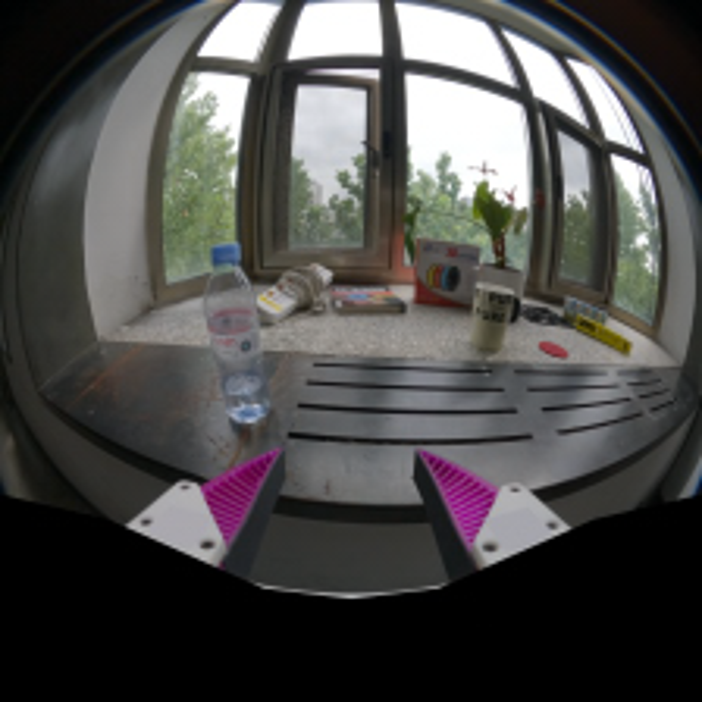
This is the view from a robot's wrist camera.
Operator: How far from the camera would you say the counter near (440,402) is? [mm]
Robot: 374
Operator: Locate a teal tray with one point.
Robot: no teal tray in view
